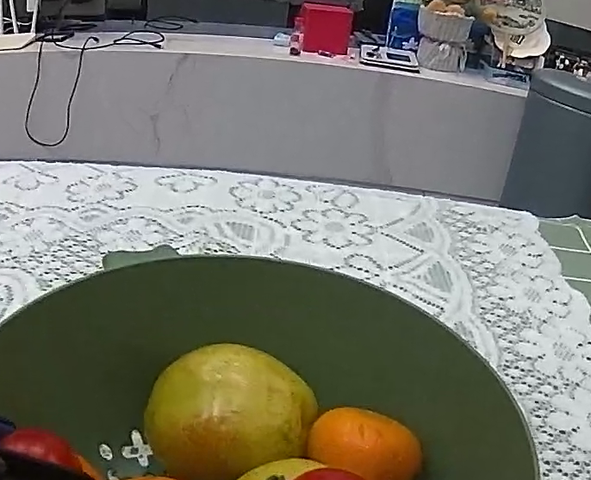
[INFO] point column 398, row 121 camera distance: 1576 mm.
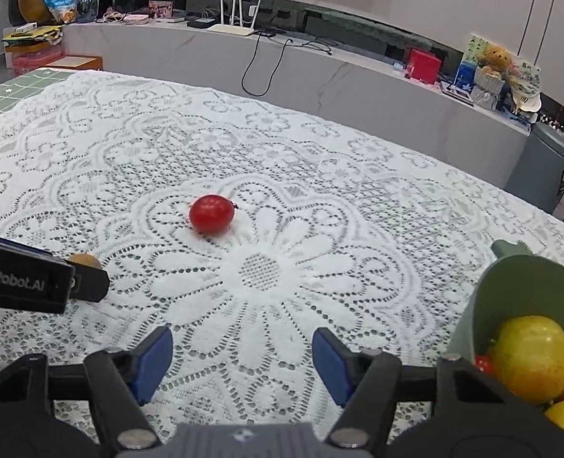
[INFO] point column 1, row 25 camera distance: 1672 mm.
